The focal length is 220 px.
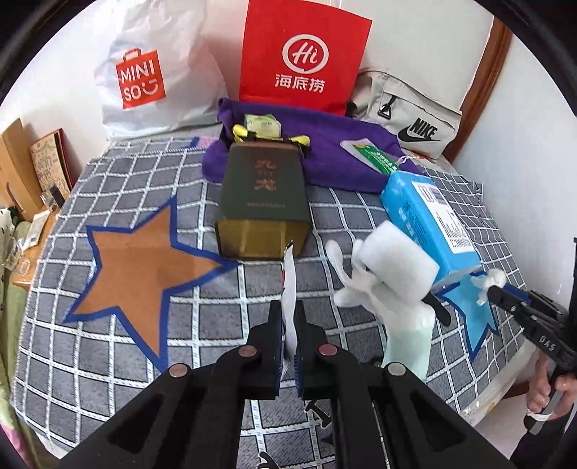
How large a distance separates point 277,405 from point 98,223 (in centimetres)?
27.6

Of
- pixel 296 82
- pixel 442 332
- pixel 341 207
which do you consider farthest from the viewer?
pixel 296 82

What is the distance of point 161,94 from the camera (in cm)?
23.9

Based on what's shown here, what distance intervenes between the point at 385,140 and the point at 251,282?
0.394 m

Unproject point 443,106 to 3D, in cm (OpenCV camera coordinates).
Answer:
(40.6, -36.9, 36.9)

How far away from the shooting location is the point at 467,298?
231 millimetres

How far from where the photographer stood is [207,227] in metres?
0.225

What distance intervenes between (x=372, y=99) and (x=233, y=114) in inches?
11.84

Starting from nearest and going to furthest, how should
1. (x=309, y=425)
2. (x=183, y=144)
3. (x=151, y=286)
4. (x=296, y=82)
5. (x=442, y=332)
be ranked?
(x=309, y=425) → (x=151, y=286) → (x=442, y=332) → (x=183, y=144) → (x=296, y=82)

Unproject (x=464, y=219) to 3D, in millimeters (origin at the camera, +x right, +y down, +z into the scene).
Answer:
(366, -64, 340)

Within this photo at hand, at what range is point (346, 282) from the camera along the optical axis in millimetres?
197

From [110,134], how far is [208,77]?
22.5 cm

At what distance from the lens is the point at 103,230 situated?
0.197 meters

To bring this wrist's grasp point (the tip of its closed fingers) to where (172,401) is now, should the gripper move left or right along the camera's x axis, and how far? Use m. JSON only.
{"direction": "left", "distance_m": 0.031}

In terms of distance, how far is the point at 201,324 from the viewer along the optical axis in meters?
0.171

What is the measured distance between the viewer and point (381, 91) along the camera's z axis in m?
0.361

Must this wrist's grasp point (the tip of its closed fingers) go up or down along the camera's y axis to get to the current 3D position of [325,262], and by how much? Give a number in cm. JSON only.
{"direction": "up", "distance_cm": 2.3}

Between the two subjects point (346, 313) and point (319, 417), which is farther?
point (346, 313)

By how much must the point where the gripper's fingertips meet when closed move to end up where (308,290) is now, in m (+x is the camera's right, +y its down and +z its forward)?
(0.022, 0.002, 0.075)

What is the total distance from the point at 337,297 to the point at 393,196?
0.168m

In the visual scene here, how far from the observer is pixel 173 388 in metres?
0.051

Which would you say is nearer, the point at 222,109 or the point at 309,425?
the point at 309,425

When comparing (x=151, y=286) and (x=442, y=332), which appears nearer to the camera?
(x=151, y=286)

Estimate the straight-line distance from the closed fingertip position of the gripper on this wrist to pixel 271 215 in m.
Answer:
0.074

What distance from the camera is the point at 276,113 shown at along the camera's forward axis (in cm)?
37.2

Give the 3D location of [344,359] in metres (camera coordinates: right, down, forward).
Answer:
(0.020, 0.036, 0.066)

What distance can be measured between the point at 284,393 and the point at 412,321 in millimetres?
132
